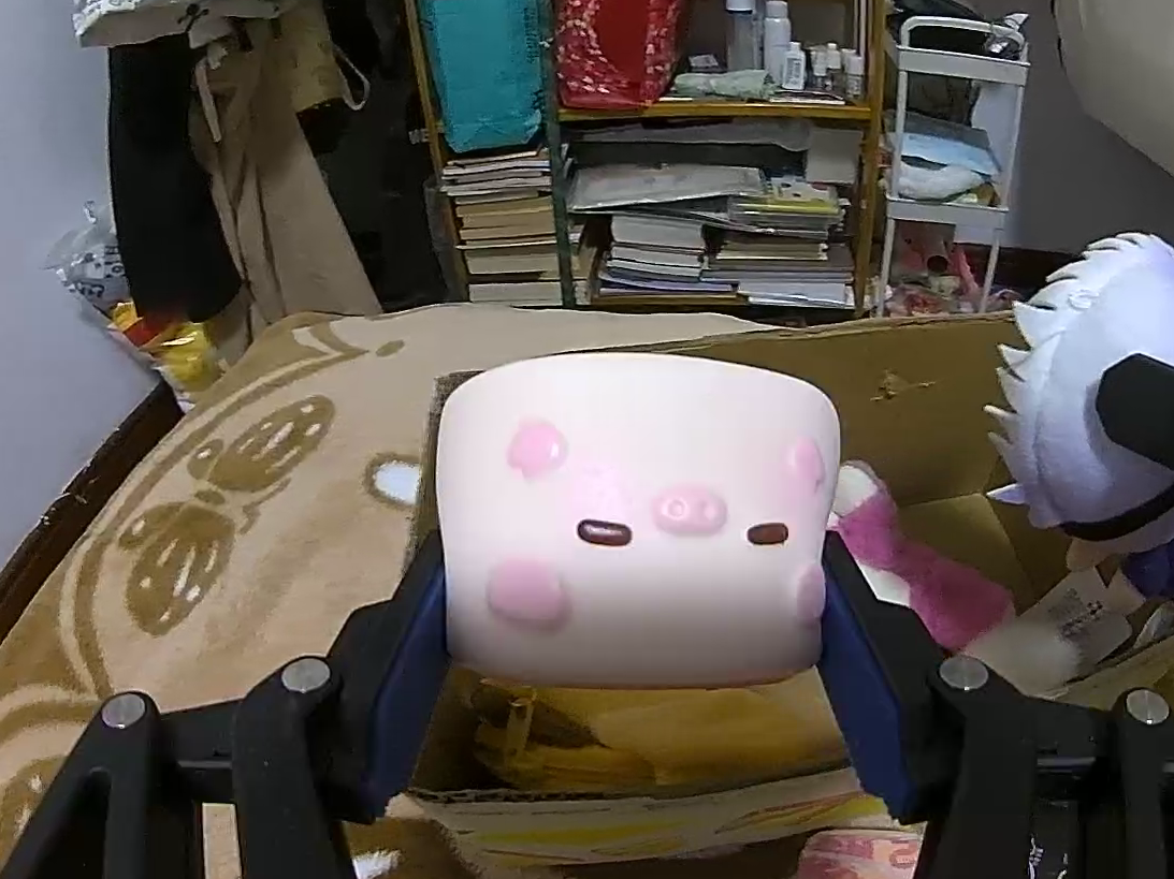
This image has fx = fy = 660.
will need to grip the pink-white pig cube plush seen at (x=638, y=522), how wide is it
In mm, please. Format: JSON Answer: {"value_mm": 62}
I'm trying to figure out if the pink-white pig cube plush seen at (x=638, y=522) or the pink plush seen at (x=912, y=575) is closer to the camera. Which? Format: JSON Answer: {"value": "pink-white pig cube plush"}
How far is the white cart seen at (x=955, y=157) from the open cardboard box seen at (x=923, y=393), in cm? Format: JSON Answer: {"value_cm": 81.2}
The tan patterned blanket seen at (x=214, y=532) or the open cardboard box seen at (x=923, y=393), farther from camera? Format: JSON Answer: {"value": "tan patterned blanket"}
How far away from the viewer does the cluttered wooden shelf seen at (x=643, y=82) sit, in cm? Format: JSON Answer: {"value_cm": 89.3}
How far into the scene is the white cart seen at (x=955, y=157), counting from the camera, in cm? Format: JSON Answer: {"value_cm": 88.6}
